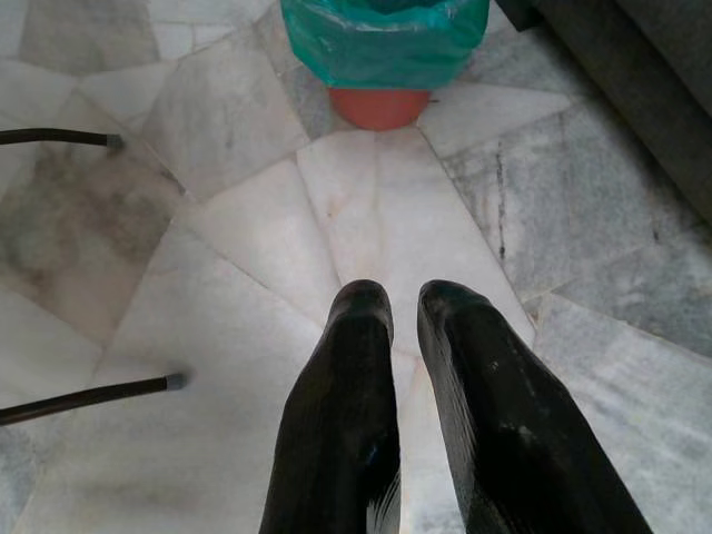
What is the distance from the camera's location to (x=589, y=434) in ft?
0.220

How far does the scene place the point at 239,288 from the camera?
74.4cm

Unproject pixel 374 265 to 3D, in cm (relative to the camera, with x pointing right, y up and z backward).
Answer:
(2.9, -0.6, -75.2)

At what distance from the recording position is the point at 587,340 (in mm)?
706

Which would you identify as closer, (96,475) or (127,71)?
(96,475)

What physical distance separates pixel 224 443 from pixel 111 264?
36.7 centimetres

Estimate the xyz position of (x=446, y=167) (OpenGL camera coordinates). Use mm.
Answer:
(162, 170, -809)

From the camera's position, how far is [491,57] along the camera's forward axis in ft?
2.910

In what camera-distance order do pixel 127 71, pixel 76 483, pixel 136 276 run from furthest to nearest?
pixel 127 71 → pixel 136 276 → pixel 76 483

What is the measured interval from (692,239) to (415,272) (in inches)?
18.81

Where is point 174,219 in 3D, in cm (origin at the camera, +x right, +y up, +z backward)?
(-32.5, 7.4, -79.3)

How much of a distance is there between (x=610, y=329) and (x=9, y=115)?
3.834 feet

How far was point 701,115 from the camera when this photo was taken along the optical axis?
612 millimetres

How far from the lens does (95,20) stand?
937 mm

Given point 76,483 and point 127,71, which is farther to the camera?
point 127,71

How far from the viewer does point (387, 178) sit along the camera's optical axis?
0.804m

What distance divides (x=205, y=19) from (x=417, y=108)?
504 millimetres

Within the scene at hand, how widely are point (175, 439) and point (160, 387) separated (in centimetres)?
8.5

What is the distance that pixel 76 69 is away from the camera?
2.957ft

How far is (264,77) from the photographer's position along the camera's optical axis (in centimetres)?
88.1

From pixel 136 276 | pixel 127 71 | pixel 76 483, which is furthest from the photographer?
pixel 127 71

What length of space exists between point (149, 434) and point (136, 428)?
23mm

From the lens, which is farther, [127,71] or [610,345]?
[127,71]
